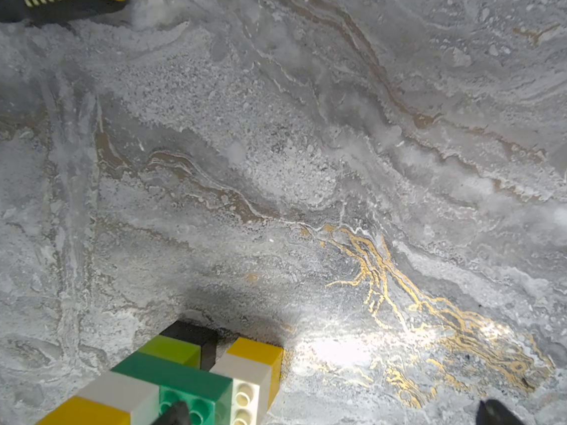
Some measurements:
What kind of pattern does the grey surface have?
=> Wavy, marble-like veins
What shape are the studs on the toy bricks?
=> The studs are round.
Depth to the spot at [108, 414], please. In cm, please. A rough figure will do. Leave out the unit.
=> 17
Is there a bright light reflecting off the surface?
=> Yes, a bright glare shows on the surface.
Depth reading at the point at [343, 62]? In cm, please. A rough figure will do. Leave out the unit.
=> 19
Check whether the distance from the camera to the point at [465, 246] exceeds 40 cm. Yes or no?
=> no
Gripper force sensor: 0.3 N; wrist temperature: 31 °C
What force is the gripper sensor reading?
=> 0.3 N
Let me know the depth of the point at [476, 47]. In cm, please. A rough figure will do. Leave out the unit.
=> 16
